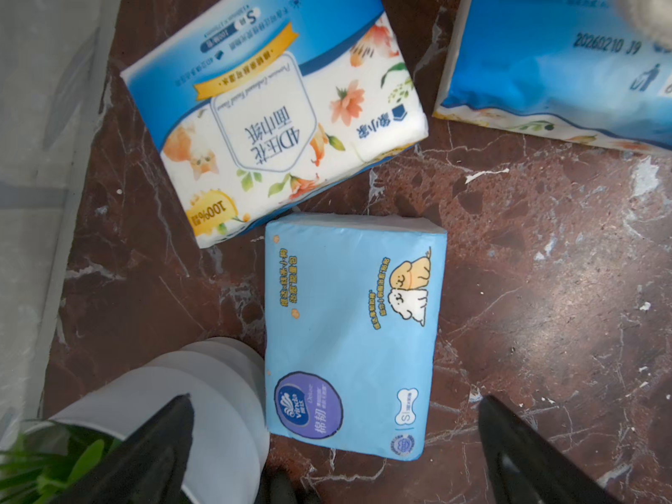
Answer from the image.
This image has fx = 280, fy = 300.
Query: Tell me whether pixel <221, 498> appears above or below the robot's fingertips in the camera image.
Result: below
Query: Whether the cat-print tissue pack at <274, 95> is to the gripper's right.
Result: no
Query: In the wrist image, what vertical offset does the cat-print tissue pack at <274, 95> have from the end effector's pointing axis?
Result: up 8.9 cm
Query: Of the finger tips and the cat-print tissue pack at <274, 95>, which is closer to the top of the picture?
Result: the cat-print tissue pack at <274, 95>
